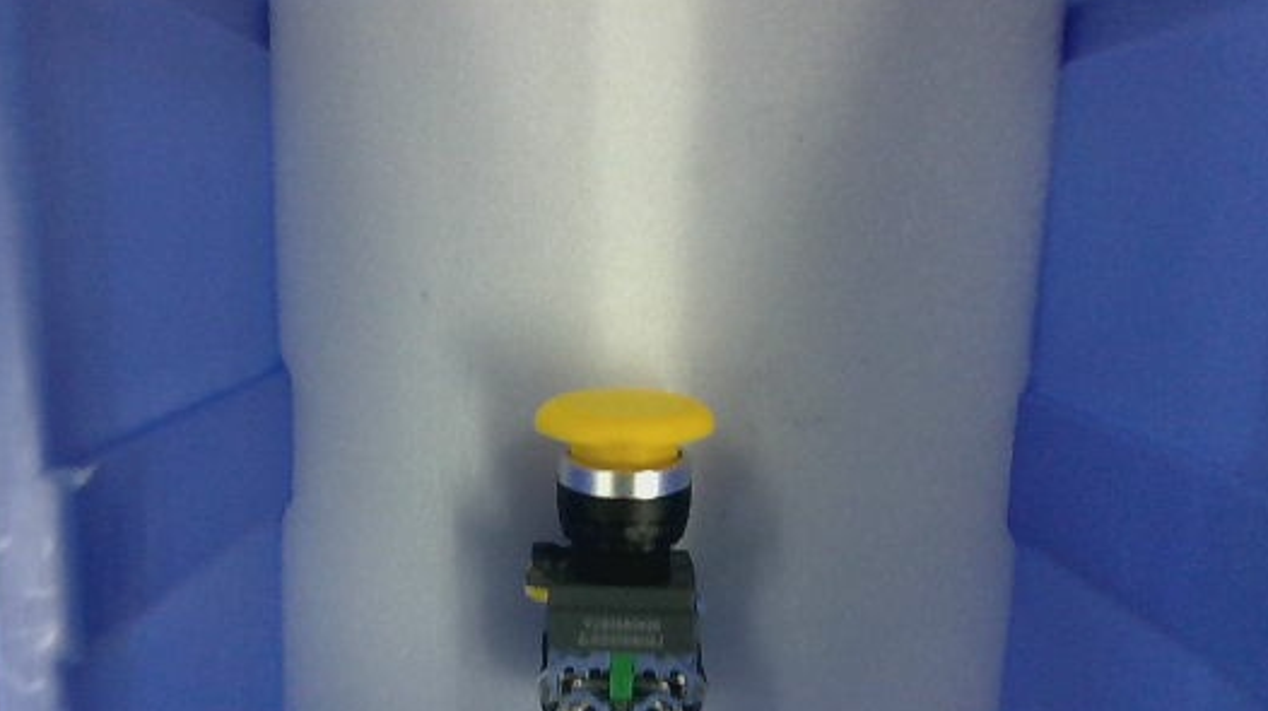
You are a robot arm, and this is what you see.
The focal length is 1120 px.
**Question:** Check the length of the yellow-capped button at (618, 430). I need it in m.
**Answer:** about 0.039 m

**Question:** Please report the distance between the lens and the yellow-capped button at (618, 430). I need it in m.
**Answer:** about 0.236 m

